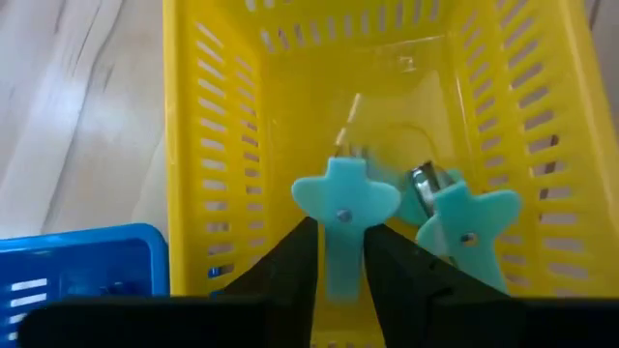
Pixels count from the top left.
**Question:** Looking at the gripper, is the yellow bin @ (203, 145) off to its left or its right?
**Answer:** Looks like left.

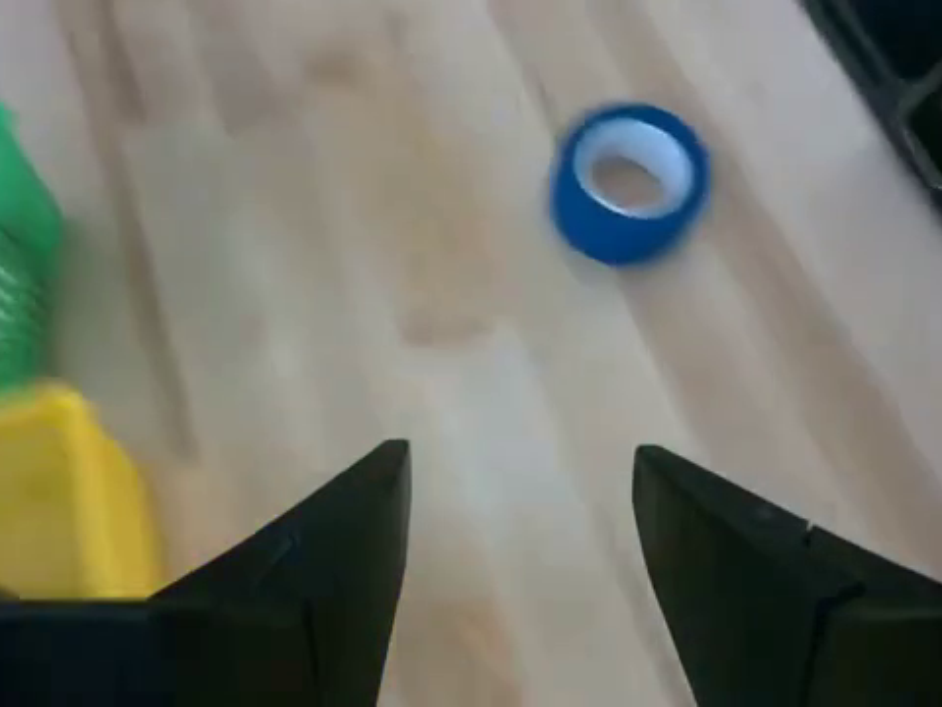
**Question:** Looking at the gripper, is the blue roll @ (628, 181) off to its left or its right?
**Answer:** Looks like right.

